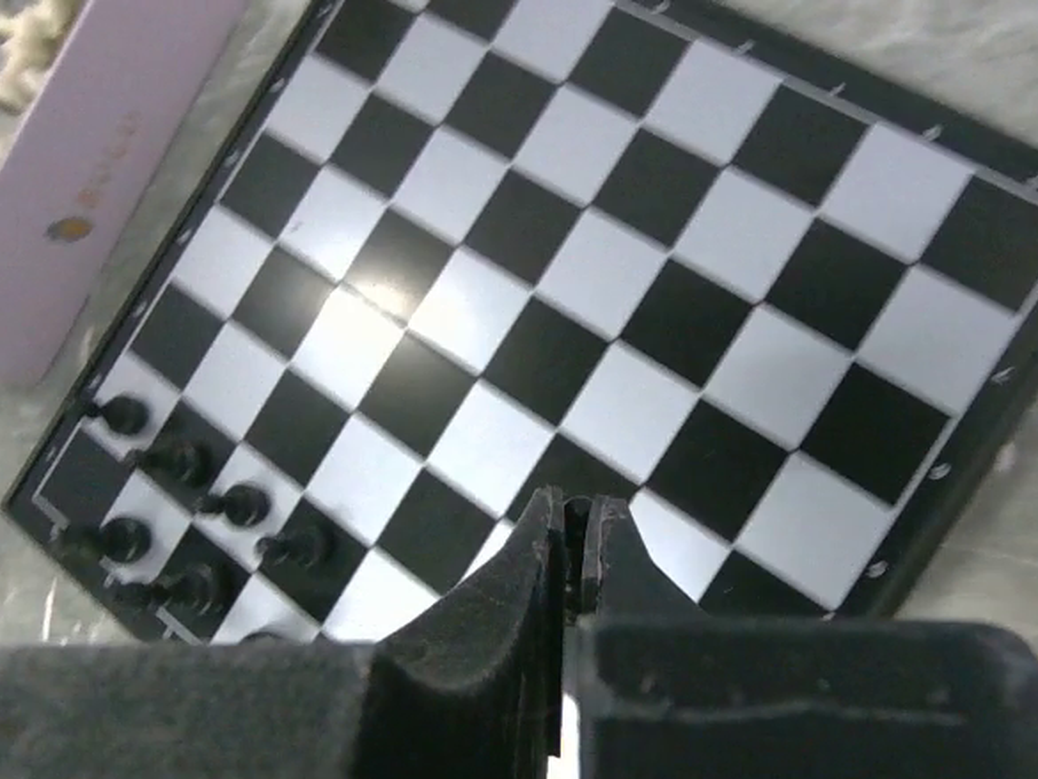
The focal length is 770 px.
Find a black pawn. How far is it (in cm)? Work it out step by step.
Pixel: (240, 504)
Edges: (196, 505), (270, 505)
Size in pixels = 270 - 196 = 74 px
Physical size ≈ 2.2 cm
Depth = focal length · physical size / size in pixels = 770 · 2.2 / 74 = 22.9 cm
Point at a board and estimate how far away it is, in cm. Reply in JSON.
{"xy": [595, 252], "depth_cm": 24.1}
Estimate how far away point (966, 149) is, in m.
0.22
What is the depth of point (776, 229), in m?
0.23
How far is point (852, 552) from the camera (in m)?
0.21
